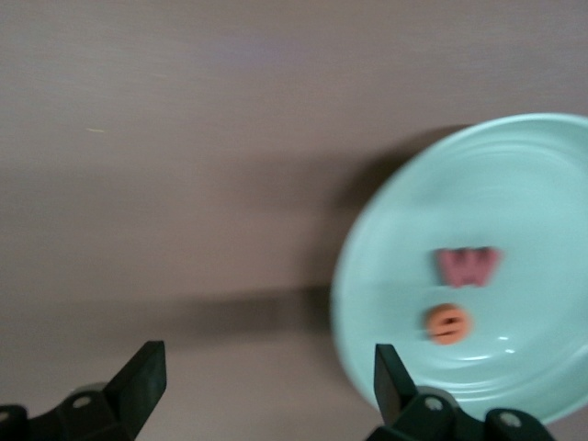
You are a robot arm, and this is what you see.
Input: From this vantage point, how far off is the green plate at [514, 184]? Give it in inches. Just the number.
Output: 7.9
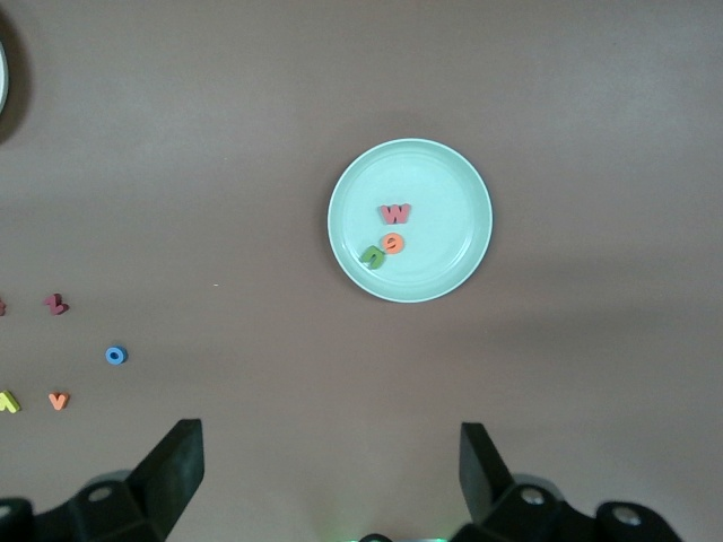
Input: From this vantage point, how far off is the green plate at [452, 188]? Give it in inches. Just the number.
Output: 21.1
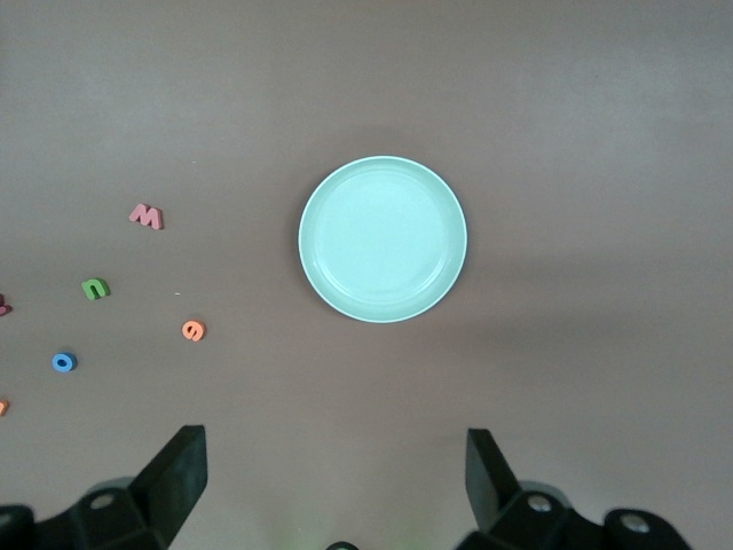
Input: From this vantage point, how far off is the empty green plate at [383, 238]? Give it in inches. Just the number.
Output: 21.4
